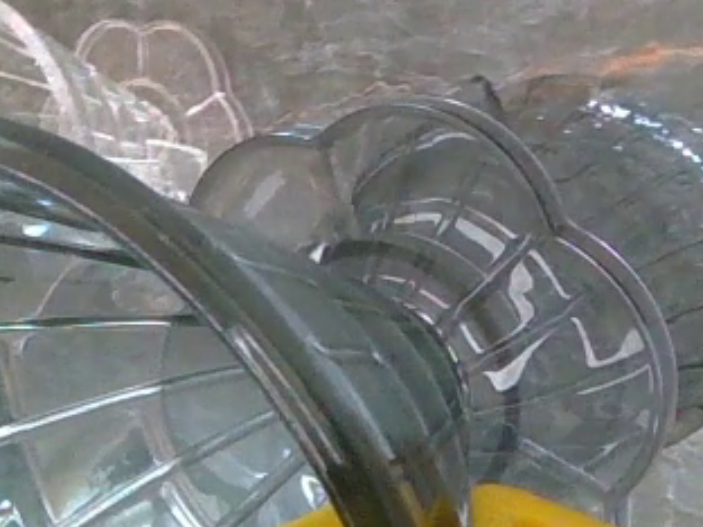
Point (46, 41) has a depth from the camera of 10.0in.
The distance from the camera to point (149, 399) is 6.0in.
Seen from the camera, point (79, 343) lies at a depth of 5.9in.
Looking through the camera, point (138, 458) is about 6.0in away.
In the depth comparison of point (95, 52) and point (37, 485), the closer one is point (37, 485).
